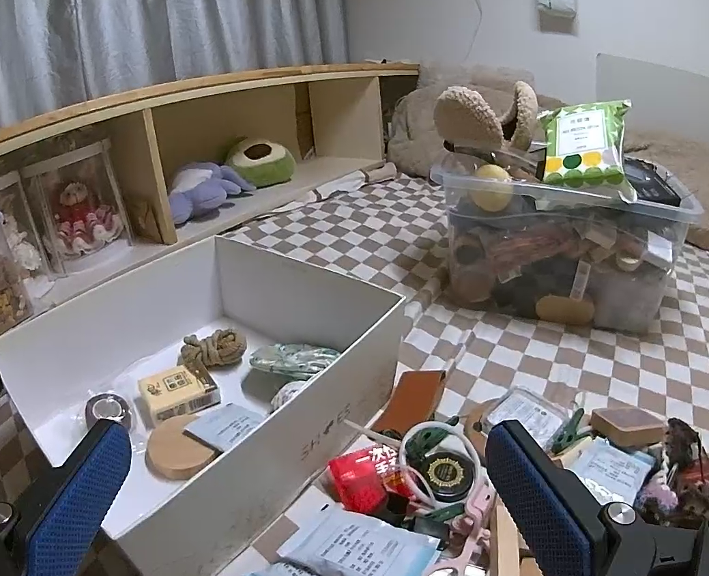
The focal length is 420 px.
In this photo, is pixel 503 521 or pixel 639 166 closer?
pixel 503 521

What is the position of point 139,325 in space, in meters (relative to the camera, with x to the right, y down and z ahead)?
(-0.244, 0.042, 0.435)

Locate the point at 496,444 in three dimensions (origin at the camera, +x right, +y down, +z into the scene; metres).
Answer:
(0.040, 0.043, 0.107)

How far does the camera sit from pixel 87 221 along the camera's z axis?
0.641 m

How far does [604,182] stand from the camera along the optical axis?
0.419 metres

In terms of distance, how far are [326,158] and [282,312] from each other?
0.876 metres

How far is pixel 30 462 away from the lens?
0.304 m

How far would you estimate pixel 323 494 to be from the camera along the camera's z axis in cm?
31.9

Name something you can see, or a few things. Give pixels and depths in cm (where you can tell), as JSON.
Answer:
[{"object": "full clear bin", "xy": [566, 269]}, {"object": "round black tin", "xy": [443, 474], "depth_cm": 32.3}, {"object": "red packet", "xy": [365, 478], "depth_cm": 31.6}, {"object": "white box", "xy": [239, 508], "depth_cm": 24.4}]

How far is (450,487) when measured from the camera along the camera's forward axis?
1.022 feet

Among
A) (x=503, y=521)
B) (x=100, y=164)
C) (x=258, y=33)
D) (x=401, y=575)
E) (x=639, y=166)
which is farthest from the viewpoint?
(x=258, y=33)

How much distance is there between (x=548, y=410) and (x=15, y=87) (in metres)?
1.046

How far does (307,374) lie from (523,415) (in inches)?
8.53

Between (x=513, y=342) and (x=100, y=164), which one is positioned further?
(x=100, y=164)

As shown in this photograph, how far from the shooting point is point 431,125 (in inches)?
41.89

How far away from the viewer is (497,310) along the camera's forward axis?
590mm

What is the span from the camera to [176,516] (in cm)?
19.0

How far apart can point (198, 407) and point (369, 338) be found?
190mm
